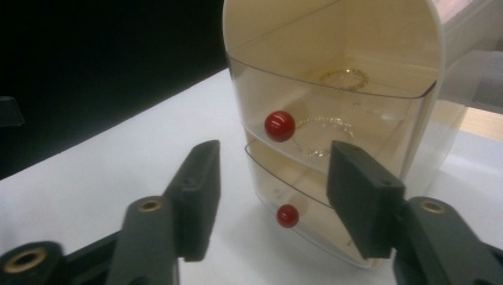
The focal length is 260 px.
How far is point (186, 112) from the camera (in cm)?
45.2
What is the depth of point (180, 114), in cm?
44.7
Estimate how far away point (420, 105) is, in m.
0.103
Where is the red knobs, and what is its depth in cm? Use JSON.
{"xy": [279, 126], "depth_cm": 13.8}
